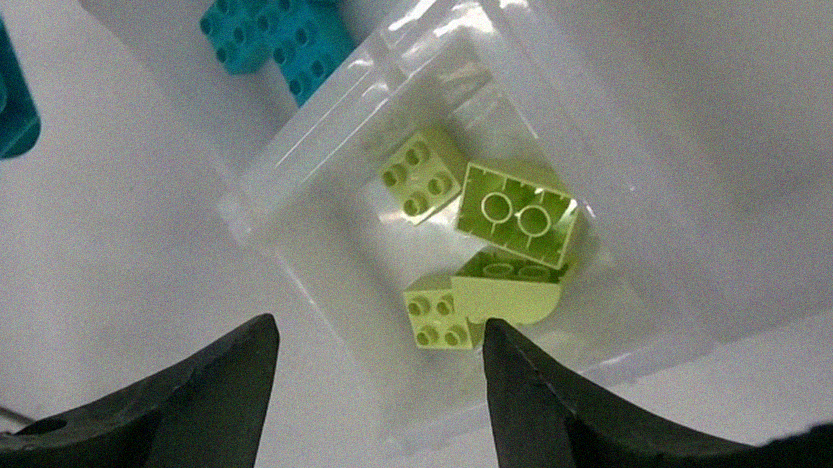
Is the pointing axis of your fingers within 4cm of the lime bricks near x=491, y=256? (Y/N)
N
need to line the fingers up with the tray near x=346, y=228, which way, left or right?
Left
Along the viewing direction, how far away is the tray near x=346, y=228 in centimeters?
29.2cm
